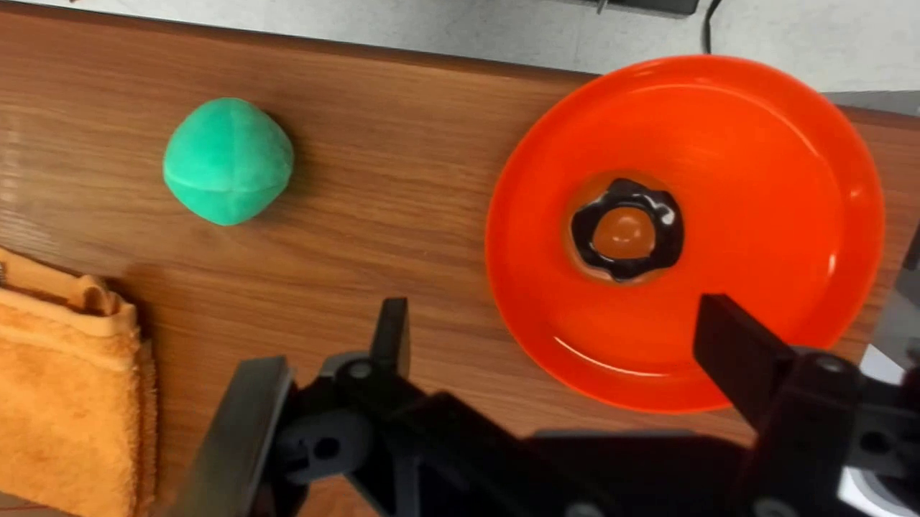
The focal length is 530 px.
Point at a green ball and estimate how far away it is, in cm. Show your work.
Location: (229, 161)
Edge pixels: (184, 205), (271, 118)
Span in the image = sqrt((271 - 184)^2 + (205 - 118)^2) = 123 px
Real span ≈ 6.1 cm
Distance from the camera = focal length * real span / span in the image = 530 * 6.1 / 123 = 26.3 cm
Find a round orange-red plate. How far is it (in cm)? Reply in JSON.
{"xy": [773, 223], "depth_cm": 26.5}
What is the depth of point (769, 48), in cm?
92.5
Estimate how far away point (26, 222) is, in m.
0.345
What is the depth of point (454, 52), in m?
1.024
